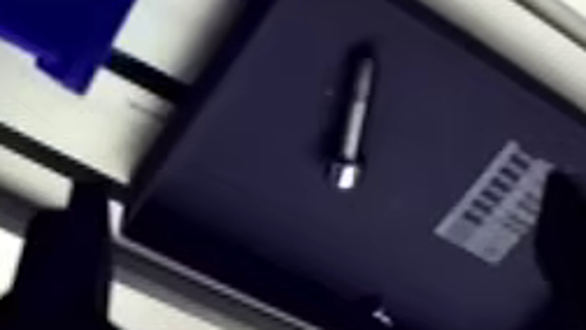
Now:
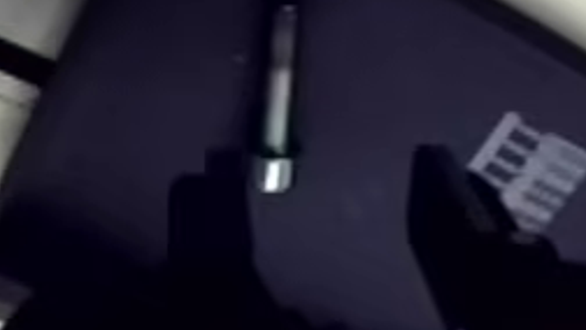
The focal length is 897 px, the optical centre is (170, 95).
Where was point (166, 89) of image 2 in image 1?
[272, 111]
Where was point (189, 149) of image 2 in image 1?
[283, 156]
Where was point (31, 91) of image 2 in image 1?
[167, 106]
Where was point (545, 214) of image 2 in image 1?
[531, 219]
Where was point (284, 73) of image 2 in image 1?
[361, 105]
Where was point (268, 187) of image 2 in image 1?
[341, 184]
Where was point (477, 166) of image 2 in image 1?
[486, 180]
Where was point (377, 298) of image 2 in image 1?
[405, 276]
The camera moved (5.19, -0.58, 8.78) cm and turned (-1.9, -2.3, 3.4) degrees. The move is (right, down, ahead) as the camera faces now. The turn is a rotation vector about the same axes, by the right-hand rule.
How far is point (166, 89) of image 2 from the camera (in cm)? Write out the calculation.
Same point in image 1: (272, 111)
Lens distortion: small
Corrected for the turn = (272, 111) rotated by (1.9, 2.3, -3.4) degrees = (309, 74)
Parallax in x = 309 - 166 = 143 px
Pixels from centre = 309 - 170 = 139 px
Depth = (focal length * move right - pixels from centre * move ahead) / parallax = (897 * 5.19 - 139 * 8.78) / 143 = (4655.43 - 1220.42) / 143 = 3435.01 / 143 = 24.0 cm
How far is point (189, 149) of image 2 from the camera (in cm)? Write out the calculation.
Same point in image 1: (283, 156)
Lens distortion: small
Corrected for the turn = (283, 156) rotated by (1.9, 2.3, -3.4) degrees = (322, 119)
Parallax in x = 322 - 189 = 133 px
Pixels from centre = 322 - 170 = 152 px
Depth = (focal length * move right - pixels from centre * move ahead) / parallax = (897 * 5.19 - 152 * 8.78) / 133 = (4655.43 - 1334.56) / 133 = 3320.87 / 133 = 25.0 cm
